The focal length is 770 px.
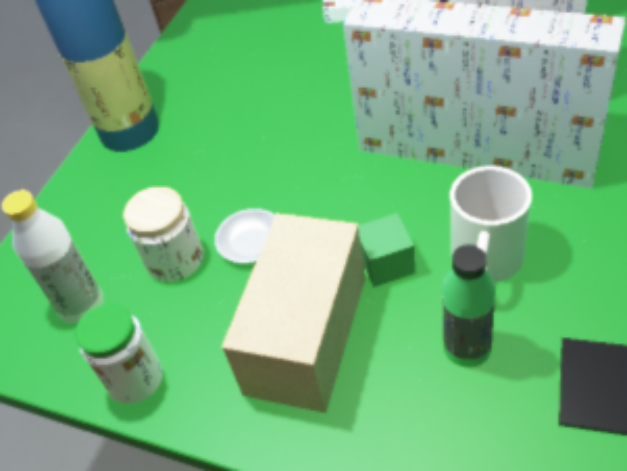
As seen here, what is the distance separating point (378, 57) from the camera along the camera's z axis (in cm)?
87.3

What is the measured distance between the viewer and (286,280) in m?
0.76

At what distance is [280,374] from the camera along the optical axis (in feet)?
2.40

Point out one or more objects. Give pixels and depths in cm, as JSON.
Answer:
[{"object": "bottle", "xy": [92, 42], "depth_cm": 93.1}, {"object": "box", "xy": [482, 84], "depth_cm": 85.0}, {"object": "jar", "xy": [119, 353], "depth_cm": 74.2}, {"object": "block", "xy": [386, 251], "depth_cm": 82.8}]

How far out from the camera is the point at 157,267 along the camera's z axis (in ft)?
2.88

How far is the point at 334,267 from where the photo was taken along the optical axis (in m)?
0.77

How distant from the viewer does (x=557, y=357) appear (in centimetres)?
77.7

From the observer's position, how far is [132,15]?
262.4 centimetres

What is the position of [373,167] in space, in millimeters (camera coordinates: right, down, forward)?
(76, -86, 980)

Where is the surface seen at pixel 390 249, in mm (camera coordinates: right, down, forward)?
(82, 14, 829)

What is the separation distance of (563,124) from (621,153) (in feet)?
0.44

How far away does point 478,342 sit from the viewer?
2.458 ft
